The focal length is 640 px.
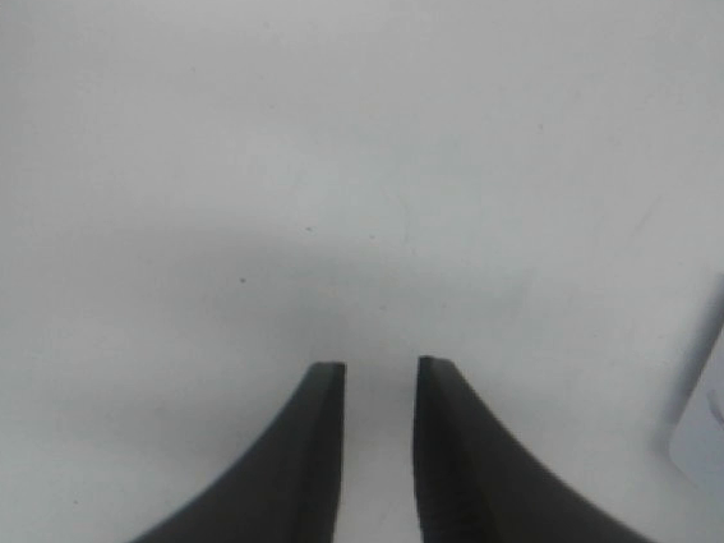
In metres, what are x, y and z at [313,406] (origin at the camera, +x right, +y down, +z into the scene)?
(-0.007, 0.020, 0.098)

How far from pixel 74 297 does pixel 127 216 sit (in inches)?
1.44

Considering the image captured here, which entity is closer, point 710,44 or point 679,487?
point 710,44

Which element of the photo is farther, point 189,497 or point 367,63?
point 189,497

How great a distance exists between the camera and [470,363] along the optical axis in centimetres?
28.3

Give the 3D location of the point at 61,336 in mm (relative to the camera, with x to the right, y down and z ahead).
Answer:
(-114, 24, 249)

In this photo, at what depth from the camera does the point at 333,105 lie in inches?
9.48

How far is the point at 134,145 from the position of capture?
234 mm

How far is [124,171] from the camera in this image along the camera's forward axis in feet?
0.774

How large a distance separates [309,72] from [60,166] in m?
0.096

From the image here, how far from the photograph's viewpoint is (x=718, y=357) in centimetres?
28.3

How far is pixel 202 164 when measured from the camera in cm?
23.9

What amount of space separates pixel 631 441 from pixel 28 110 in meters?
0.295

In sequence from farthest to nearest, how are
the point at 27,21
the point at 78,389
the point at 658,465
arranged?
the point at 658,465 → the point at 78,389 → the point at 27,21

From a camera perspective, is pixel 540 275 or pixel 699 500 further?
pixel 699 500

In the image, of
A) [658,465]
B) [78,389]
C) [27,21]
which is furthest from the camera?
[658,465]

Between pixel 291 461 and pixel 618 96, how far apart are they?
231 millimetres

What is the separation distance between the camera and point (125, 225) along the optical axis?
0.241 m

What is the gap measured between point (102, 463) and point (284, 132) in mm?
152

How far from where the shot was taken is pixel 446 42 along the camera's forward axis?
24.1cm

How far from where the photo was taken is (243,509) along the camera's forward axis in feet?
0.239

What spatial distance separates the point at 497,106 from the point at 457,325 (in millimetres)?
94

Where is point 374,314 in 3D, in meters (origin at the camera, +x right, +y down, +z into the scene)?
(0.005, 0.018, 0.269)
